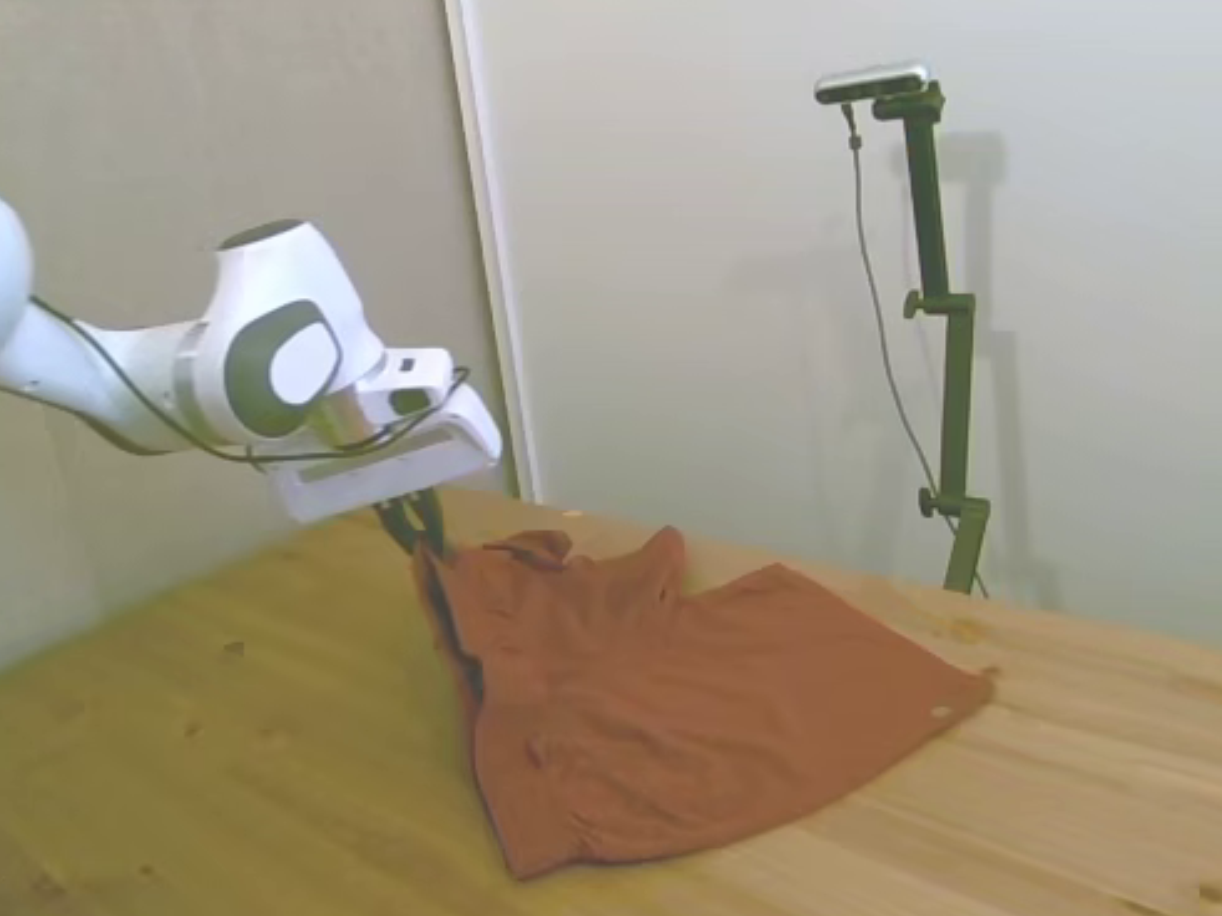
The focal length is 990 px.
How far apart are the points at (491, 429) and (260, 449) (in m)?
0.199
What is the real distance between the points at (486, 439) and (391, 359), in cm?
10.2
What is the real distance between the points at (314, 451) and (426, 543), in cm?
13.4
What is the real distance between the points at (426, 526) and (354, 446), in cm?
11.1
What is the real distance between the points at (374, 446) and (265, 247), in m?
0.197
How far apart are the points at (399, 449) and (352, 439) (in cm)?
5.0
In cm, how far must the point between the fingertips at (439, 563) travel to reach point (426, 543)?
3.5
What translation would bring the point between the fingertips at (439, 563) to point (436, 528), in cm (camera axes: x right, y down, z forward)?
0.1, -3.6, -2.7
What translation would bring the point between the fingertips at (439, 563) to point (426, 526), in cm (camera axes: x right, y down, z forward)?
-0.7, -4.0, -3.5
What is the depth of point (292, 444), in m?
0.831
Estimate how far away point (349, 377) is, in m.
0.773
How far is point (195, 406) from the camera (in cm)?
68.1
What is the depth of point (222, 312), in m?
0.694
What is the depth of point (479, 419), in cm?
81.7
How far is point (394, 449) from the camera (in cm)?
83.0
